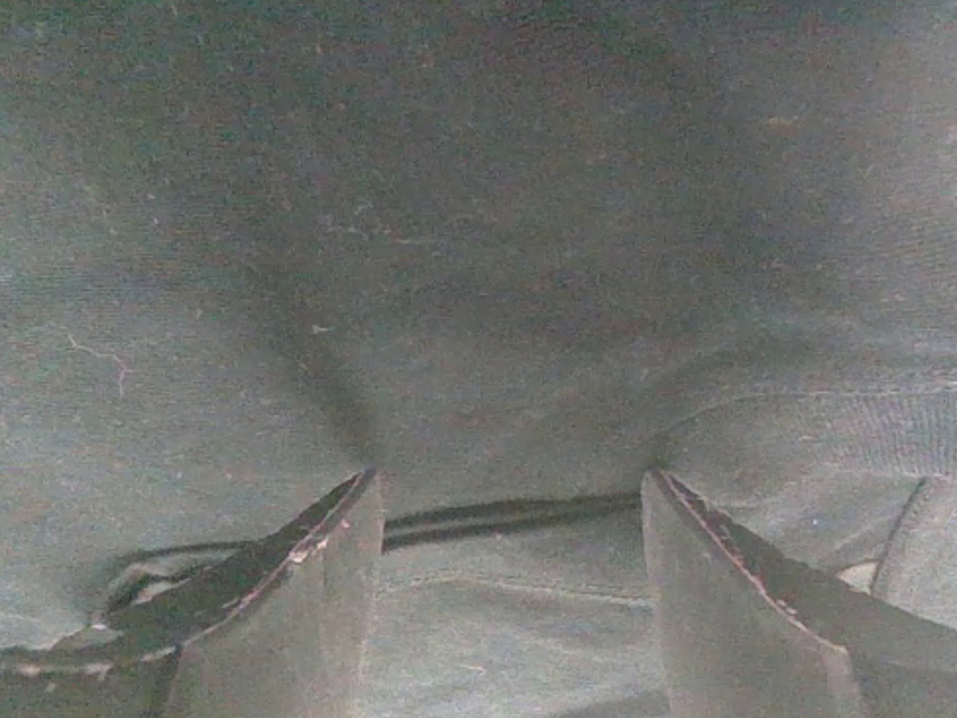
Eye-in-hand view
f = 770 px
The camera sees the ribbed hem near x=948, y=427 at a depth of 13.2cm.
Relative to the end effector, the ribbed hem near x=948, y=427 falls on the right.
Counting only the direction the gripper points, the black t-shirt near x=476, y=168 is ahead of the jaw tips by 0.7cm.
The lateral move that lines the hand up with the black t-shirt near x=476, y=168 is 0.4cm to the left.
